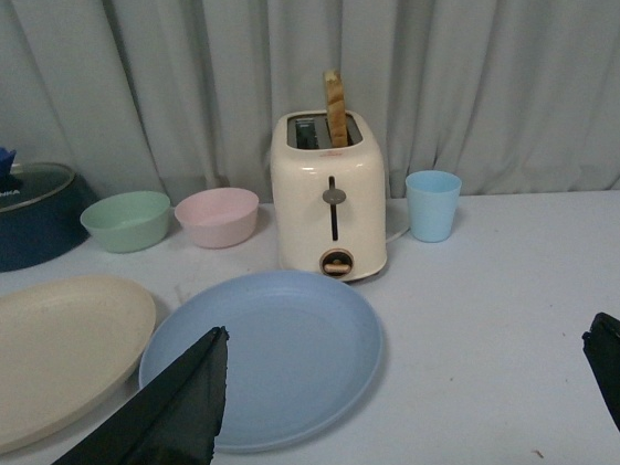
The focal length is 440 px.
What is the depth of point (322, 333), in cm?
47.2
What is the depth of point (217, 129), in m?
0.657
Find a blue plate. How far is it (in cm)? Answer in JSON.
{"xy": [305, 341], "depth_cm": 46.0}
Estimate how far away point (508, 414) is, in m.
0.384
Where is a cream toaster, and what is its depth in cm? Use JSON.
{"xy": [327, 186], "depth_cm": 47.1}
